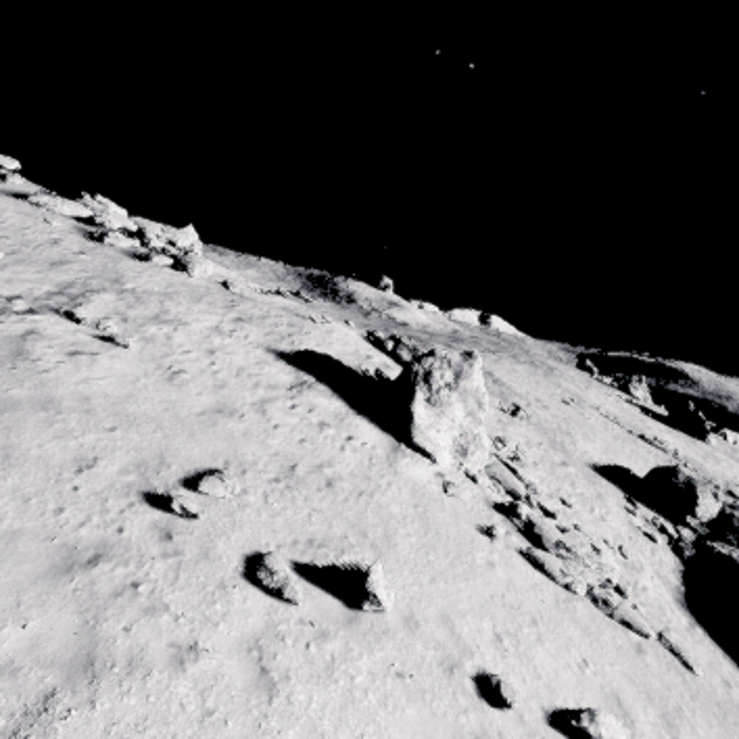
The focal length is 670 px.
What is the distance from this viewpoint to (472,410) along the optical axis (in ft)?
67.4

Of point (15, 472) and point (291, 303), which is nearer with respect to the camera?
point (15, 472)

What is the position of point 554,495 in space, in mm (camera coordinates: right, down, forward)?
(6129, 4106, 21842)

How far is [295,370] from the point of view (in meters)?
19.6

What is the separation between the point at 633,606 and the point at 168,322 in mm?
14503

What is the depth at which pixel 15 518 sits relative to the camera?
958 cm

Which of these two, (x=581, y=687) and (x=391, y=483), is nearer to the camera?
(x=581, y=687)

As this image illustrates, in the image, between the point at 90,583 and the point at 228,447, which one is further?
the point at 228,447

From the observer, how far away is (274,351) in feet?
67.0

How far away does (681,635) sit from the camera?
16945mm

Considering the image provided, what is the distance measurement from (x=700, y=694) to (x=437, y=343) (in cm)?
3775

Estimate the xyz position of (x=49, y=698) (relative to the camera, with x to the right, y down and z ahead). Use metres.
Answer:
(-3.23, 3.33, 7.26)

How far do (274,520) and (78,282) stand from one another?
10711mm

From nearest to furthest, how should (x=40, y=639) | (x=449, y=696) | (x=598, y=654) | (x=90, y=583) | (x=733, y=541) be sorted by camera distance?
(x=40, y=639) < (x=90, y=583) < (x=449, y=696) < (x=598, y=654) < (x=733, y=541)

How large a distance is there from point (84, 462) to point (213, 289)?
1312 cm

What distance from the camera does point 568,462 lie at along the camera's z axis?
27.0m

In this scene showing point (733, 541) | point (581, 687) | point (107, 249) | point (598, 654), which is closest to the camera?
point (581, 687)

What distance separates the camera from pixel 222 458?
13.5m

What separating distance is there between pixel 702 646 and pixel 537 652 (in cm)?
728

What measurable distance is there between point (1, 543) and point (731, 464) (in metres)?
52.2

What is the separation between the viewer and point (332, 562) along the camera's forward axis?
39.1 ft

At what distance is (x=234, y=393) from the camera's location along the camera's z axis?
16.6 metres

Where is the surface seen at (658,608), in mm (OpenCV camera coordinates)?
(7839, 6402, 17938)
